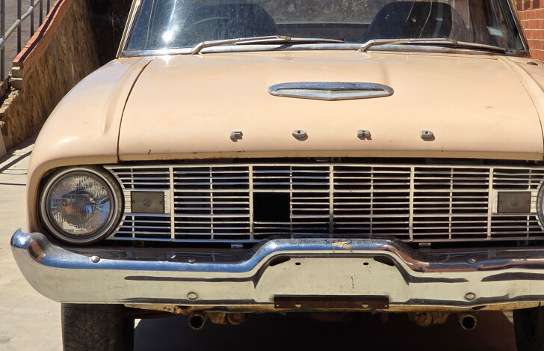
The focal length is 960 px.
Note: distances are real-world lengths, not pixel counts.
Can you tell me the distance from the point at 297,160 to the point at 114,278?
706 millimetres

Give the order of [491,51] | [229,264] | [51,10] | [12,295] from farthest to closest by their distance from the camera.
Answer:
[51,10]
[12,295]
[491,51]
[229,264]

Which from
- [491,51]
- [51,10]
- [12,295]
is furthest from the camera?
[51,10]

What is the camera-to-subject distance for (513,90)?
3.44 meters

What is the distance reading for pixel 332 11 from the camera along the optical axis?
4333 mm

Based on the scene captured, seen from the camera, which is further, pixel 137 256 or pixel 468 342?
pixel 468 342

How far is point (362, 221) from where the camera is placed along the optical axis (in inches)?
126

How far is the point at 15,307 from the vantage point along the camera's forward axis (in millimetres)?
4950

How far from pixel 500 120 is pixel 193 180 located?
105 centimetres

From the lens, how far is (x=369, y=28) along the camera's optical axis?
4.23 m

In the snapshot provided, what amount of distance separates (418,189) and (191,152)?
76 centimetres

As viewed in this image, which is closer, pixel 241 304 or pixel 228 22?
pixel 241 304

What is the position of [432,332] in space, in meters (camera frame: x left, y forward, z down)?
(-0.75, 4.46, 0.73)

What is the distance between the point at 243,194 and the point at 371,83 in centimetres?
64

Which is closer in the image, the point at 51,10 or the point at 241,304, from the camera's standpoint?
the point at 241,304

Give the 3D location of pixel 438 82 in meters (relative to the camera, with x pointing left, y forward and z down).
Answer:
(-0.61, 3.50, -0.34)

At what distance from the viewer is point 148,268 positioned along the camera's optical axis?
10.3 ft

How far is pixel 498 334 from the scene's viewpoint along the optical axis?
4.39 metres

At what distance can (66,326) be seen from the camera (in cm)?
365

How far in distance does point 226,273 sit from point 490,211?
0.91 m

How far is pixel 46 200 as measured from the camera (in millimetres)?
3292

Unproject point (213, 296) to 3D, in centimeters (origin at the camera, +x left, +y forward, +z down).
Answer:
(19, 314, 39)

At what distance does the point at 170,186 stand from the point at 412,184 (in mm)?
809
